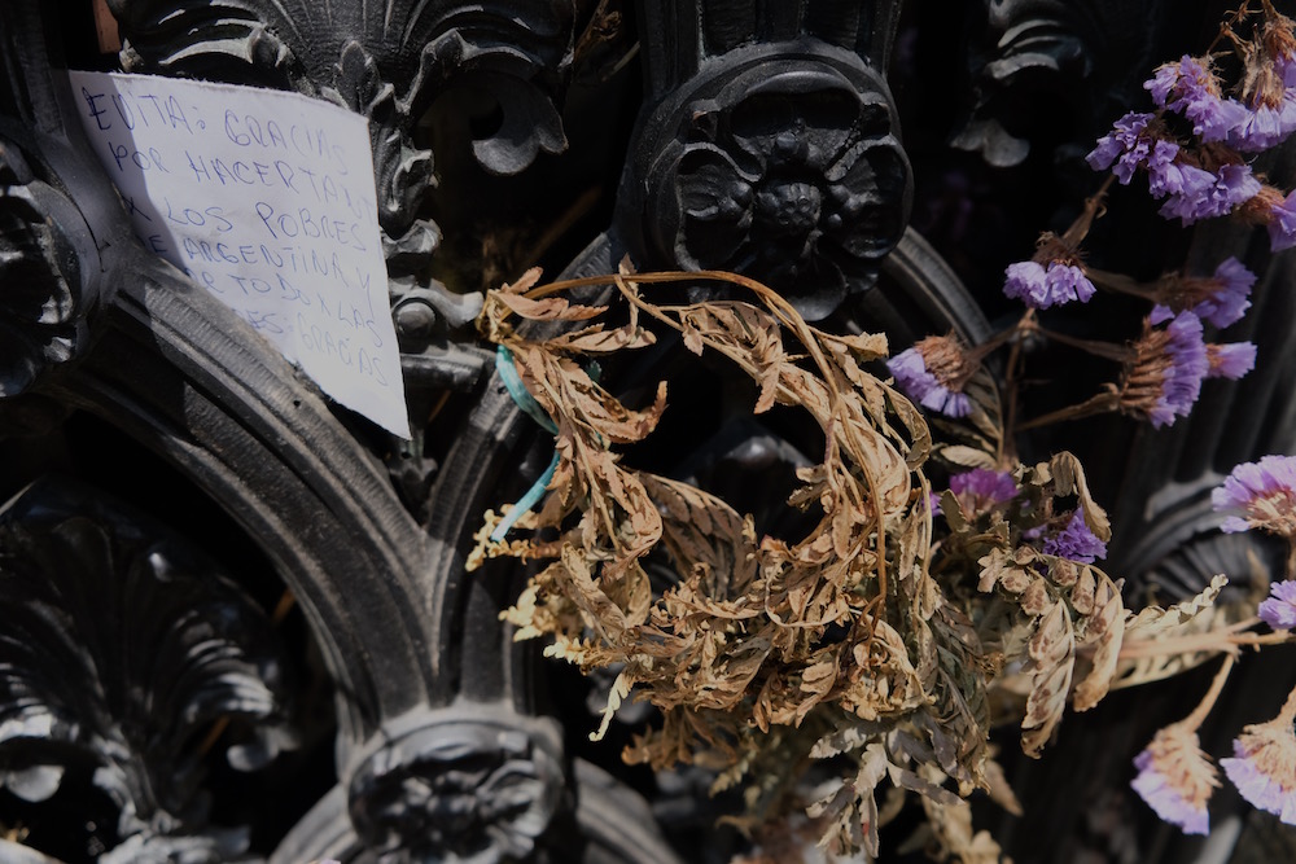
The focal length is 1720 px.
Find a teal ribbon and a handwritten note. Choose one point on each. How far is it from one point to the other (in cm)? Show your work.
Teal ribbon: at (537, 417), depth ≈ 48.1 cm
Handwritten note: at (261, 216), depth ≈ 48.1 cm
Difference across the image ≈ 9.6 cm
Depth difference = 48.1 − 48.1 = 0.0 cm
Straight-line distance = √(difference across the image² + depth difference²) = √(9.6² + 0.0²) = 9.6 cm
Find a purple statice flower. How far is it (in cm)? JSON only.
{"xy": [1165, 371], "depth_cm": 48.8}
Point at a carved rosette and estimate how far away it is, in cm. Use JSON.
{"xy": [780, 175], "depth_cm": 46.7}
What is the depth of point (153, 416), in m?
0.494
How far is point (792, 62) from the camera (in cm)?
45.8
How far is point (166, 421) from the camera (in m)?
0.495
